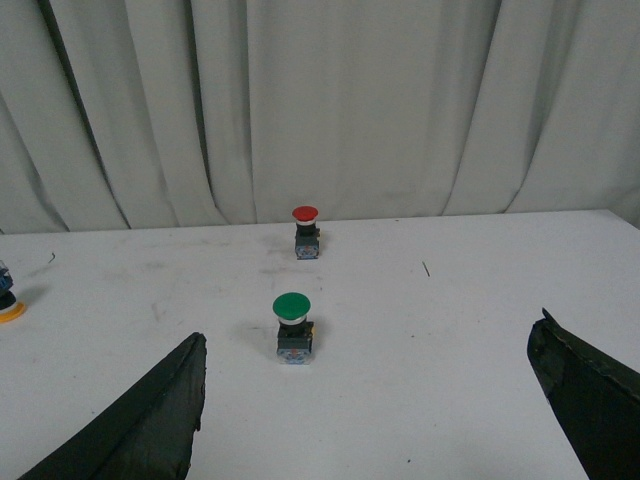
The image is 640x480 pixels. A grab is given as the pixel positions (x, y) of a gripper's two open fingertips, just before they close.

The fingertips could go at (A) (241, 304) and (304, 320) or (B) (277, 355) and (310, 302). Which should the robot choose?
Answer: B

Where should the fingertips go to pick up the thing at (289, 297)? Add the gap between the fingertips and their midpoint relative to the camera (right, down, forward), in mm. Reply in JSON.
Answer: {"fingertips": [[264, 329], [321, 323]], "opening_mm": 60, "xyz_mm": [-29, 86, 419]}

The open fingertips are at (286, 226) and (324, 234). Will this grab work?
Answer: Yes

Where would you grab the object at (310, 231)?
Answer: [[281, 230], [331, 230]]

